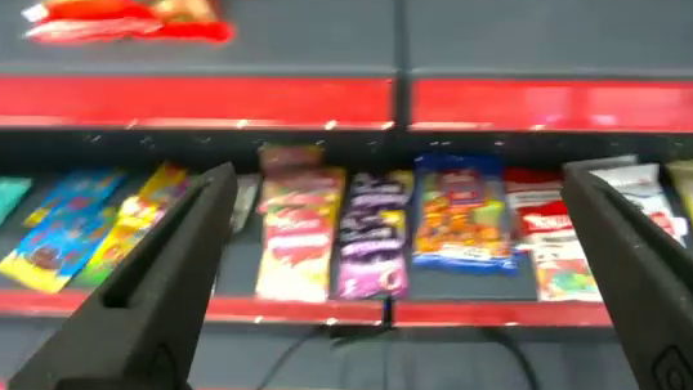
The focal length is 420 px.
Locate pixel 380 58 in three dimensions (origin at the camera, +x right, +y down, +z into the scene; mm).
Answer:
(27, -108, 338)

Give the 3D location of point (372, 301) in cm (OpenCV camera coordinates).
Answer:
(3.9, 16.2, 63.1)

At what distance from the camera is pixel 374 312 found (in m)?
0.637

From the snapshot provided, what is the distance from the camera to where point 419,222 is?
0.676m

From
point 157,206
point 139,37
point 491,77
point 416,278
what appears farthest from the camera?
point 157,206

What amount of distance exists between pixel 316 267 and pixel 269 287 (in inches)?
3.05

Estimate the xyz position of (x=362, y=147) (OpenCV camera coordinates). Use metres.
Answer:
(0.030, -0.087, 0.791)

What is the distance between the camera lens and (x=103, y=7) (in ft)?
1.227

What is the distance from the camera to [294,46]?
1.172 feet

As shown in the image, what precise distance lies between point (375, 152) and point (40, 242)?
63.9cm

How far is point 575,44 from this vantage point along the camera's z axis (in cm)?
34.1

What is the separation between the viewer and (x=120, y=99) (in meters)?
0.360

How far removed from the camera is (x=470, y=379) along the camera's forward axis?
0.910 m

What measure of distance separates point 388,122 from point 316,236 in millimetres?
373

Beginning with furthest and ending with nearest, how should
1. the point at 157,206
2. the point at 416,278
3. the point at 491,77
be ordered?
the point at 157,206, the point at 416,278, the point at 491,77

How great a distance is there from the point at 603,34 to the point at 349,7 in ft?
0.744

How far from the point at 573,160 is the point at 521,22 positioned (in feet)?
1.592

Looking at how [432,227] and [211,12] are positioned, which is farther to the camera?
[432,227]

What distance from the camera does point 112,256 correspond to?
744 millimetres

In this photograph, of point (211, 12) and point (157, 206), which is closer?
point (211, 12)

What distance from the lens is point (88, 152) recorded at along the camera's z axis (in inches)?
36.12

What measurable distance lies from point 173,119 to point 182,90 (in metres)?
0.028

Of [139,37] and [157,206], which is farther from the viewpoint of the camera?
[157,206]
